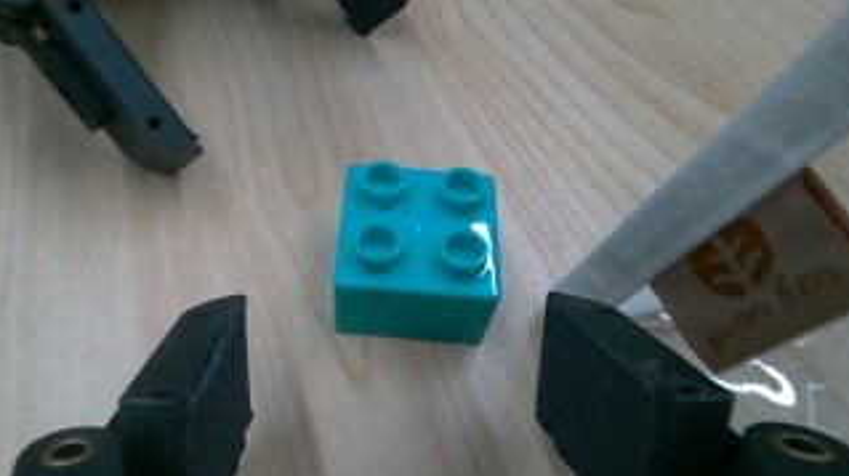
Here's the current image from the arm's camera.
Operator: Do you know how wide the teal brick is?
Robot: 30 millimetres
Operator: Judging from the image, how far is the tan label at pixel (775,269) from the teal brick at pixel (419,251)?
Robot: 56 millimetres
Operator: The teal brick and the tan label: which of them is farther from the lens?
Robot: the teal brick
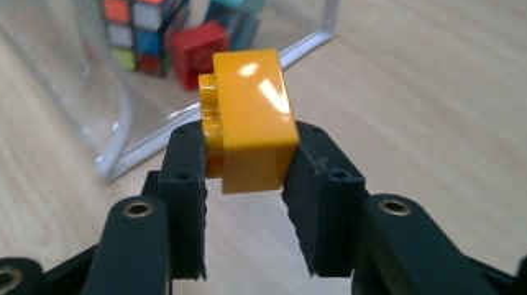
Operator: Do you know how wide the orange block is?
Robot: 25 millimetres
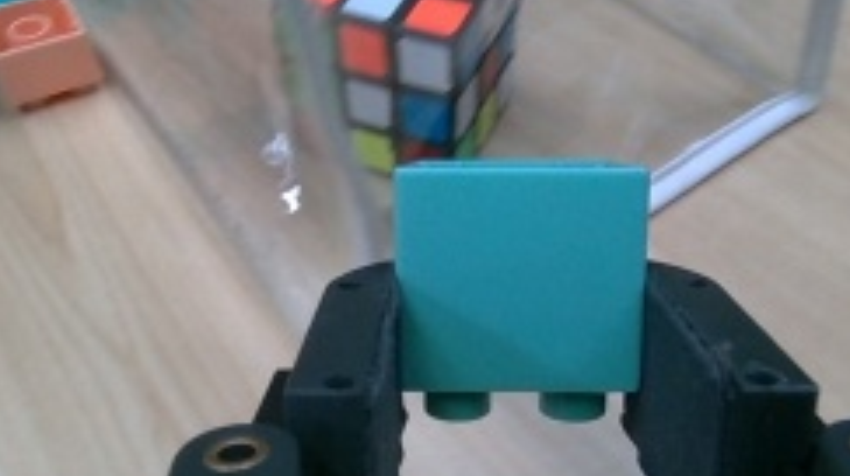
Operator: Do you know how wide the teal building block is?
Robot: 30 millimetres
